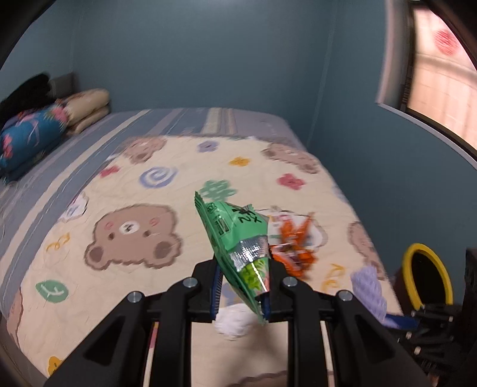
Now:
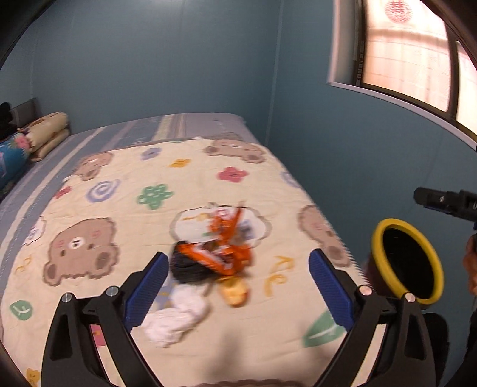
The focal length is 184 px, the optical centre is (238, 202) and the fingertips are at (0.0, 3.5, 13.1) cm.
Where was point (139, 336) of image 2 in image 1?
[205, 330]
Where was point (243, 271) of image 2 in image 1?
[304, 273]
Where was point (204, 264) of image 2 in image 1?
[281, 265]
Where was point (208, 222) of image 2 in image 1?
[275, 225]
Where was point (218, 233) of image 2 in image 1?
[292, 238]
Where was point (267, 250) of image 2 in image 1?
[324, 258]
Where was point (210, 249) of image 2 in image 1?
[284, 252]
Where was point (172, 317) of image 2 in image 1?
[244, 312]
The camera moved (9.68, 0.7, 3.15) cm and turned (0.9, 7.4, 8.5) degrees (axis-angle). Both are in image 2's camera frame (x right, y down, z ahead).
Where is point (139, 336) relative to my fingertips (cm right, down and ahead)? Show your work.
Match in image 1: (205, 330)
Lens distortion: too large to triangulate
Depth by eye ~ 18.5 cm
Right of the camera ~ -14.5 cm
Down from the camera ~ 19.7 cm
From the fingertips = (right, down, depth) - fingertips = (-14.5, 19.7, 18.5) - (0.0, 3.5, 13.1) = (-14.5, 16.2, 5.4) cm
Between the fingers? no
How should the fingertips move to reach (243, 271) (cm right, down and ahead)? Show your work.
Match in image 1: (304, 273)
Lens distortion: too large to triangulate
Depth by eye ~ 29.8 cm
Right of the camera ~ 0.9 cm
Down from the camera ~ 11.8 cm
From the fingertips = (right, down, depth) - fingertips = (0.9, 11.8, 29.8) - (0.0, 3.5, 13.1) = (0.9, 8.3, 16.7) cm
Between the fingers? no
